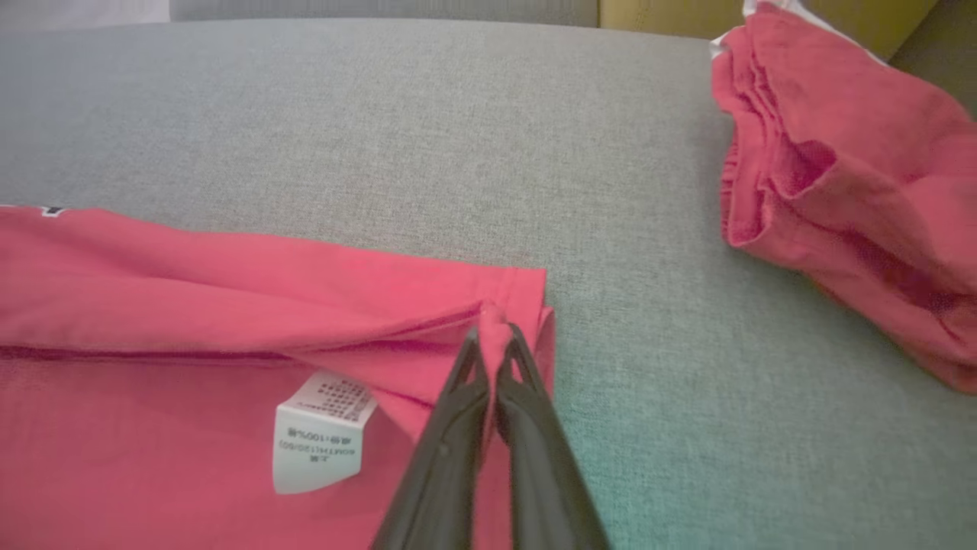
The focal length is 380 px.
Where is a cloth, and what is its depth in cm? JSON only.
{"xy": [171, 327], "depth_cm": 13.0}
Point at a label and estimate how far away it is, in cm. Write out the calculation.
Pixel: (320, 418)
Edge pixels: (275, 425), (362, 447)
Apparent size = sqrt((362 - 275)**2 + (447 - 425)**2) = 90 px
True size ~ 2.5 cm
Depth = focal length * true size / apparent size = 380 * 2.5 / 90 = 10.6 cm
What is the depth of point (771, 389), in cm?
14.7
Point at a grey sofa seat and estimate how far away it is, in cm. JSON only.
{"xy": [459, 140], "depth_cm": 20.6}
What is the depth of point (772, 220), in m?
0.133
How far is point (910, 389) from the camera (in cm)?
14.7
